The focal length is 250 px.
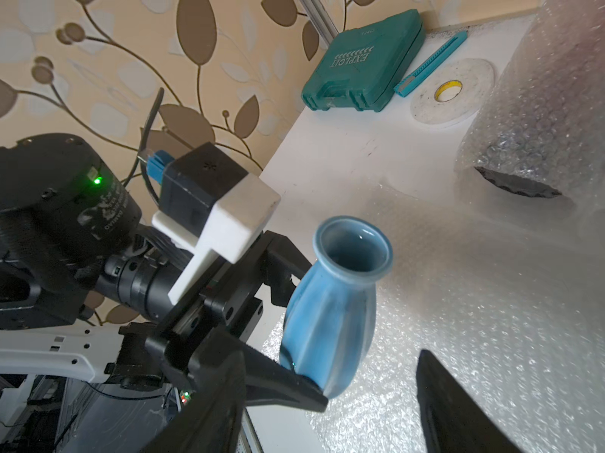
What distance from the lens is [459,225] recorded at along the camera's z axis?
289 millimetres

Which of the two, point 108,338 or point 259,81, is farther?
point 259,81

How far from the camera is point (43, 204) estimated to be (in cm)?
15.8

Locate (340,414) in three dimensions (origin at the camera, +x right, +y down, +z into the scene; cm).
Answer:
(4.5, 20.3, 29.3)

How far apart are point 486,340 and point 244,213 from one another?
0.829ft

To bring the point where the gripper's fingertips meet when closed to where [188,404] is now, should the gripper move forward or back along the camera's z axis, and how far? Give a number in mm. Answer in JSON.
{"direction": "back", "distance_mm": 23}

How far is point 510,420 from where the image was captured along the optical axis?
198mm

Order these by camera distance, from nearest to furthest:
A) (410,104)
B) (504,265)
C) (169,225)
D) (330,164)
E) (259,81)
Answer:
(169,225)
(504,265)
(410,104)
(330,164)
(259,81)

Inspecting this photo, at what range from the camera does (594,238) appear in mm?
206

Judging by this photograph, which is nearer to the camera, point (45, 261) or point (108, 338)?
point (45, 261)

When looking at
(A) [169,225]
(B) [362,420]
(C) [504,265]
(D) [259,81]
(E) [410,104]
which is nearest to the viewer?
(A) [169,225]

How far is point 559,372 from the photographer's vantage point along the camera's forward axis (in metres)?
0.190

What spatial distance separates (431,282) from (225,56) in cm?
65.0

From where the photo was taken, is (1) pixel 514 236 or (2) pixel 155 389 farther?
(2) pixel 155 389

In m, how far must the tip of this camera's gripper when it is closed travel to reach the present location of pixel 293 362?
0.058

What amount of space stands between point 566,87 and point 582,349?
198 millimetres

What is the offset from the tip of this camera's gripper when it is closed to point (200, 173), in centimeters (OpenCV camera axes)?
(-5.9, -7.4, 3.6)

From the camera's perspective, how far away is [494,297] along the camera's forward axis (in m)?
0.238

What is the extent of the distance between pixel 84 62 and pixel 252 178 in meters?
0.594

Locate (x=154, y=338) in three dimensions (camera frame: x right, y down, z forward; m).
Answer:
(-0.083, 0.059, 0.154)

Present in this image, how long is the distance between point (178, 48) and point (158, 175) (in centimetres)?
57.4

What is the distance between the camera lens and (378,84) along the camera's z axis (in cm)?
44.0

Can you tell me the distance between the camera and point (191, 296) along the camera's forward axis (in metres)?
0.169

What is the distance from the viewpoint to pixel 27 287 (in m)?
0.183

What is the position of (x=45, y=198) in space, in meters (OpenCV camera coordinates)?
(-0.145, -0.015, 0.158)

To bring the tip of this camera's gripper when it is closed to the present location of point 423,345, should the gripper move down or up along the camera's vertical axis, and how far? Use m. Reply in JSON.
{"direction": "down", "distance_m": 0.070}
